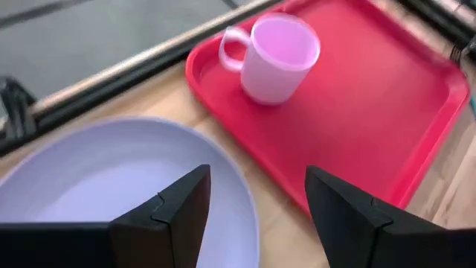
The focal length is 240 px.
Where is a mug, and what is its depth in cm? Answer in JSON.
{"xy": [283, 45], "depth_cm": 32.6}
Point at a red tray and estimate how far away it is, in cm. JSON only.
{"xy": [362, 123], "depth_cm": 38.0}
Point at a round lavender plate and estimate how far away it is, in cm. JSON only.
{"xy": [97, 173], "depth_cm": 26.8}
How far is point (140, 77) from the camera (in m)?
0.321
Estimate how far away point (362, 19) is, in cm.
50.4
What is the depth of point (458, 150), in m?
0.400
